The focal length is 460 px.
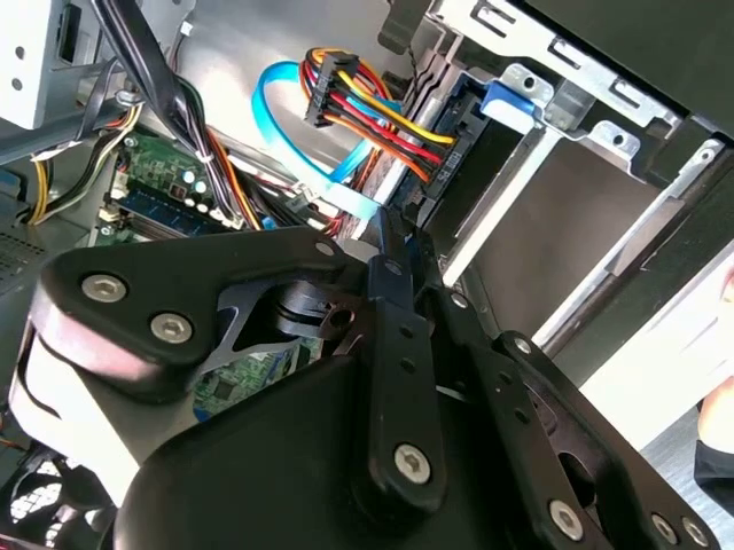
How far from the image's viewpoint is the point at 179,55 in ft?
0.941

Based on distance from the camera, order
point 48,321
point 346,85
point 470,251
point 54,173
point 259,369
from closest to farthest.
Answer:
1. point 48,321
2. point 346,85
3. point 470,251
4. point 54,173
5. point 259,369

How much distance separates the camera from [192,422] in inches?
2.74

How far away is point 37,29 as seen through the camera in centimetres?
13.4

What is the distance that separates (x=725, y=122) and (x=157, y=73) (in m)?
0.199

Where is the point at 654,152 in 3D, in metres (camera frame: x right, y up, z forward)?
(0.090, 0.037, 0.140)

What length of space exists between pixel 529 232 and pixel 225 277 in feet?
0.708

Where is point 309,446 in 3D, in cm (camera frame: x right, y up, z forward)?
(-0.8, -2.6, 6.7)

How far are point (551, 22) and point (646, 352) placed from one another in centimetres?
34.8

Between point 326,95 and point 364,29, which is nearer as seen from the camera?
point 326,95

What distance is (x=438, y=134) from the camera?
0.149 metres

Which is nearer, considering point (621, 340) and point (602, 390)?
point (621, 340)

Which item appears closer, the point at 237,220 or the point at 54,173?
the point at 237,220

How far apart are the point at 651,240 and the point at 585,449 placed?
88 mm

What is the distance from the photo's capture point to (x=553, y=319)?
170 mm

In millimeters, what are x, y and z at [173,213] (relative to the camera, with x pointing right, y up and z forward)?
(-130, 40, 306)

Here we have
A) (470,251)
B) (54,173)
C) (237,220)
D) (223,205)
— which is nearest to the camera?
(470,251)

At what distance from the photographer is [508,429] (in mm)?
79

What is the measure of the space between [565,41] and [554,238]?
0.408ft

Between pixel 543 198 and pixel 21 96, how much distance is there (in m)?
0.246

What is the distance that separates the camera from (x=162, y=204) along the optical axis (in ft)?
1.014

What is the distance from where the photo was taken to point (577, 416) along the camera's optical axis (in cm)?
9.9

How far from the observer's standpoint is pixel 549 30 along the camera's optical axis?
0.403 feet
